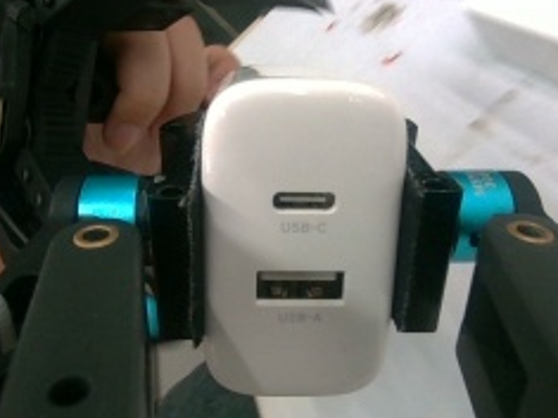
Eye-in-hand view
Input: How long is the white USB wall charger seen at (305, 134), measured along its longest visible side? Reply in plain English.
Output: The physical length of the white USB wall charger seen at (305, 134) comes to roughly 5.9 centimeters.
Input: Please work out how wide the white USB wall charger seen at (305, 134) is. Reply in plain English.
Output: The white USB wall charger seen at (305, 134) measures 3.4 centimeters across.
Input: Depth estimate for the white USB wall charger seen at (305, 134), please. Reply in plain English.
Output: The distance from the camera to the white USB wall charger seen at (305, 134) is 8.8 centimeters.
